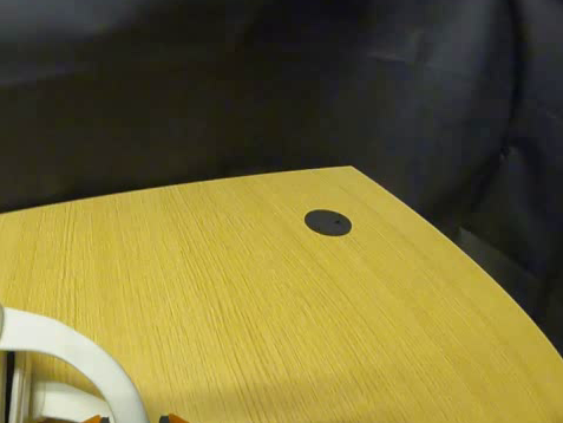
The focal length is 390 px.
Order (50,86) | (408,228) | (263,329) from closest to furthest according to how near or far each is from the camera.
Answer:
(263,329), (50,86), (408,228)

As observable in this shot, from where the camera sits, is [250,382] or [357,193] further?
[357,193]

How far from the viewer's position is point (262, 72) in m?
0.457

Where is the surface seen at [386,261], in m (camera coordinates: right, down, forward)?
(0.116, 0.055, 0.396)

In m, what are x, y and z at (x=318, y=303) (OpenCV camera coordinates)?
(0.035, 0.088, 0.325)

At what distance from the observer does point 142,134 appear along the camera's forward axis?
426mm

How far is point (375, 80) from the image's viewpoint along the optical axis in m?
0.540

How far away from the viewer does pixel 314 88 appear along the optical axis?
50.4cm

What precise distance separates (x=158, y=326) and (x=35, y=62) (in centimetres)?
33.6

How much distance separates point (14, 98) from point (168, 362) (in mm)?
350

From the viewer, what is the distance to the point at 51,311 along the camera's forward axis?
10.41 inches

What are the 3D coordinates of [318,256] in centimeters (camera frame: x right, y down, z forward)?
(3.9, 5.1, 38.6)

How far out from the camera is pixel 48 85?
13.26 inches

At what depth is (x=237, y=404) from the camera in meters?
0.221

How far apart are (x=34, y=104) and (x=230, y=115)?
0.238m

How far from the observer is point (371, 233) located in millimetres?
442

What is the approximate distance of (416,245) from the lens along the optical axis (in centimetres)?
43.6

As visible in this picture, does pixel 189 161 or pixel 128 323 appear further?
pixel 189 161

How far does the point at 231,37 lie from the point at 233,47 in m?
0.016

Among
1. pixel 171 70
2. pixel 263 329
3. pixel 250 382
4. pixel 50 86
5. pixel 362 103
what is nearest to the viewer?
pixel 250 382

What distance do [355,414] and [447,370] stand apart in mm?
101

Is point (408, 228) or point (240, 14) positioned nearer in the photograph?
point (240, 14)

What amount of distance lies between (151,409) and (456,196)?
0.753 meters
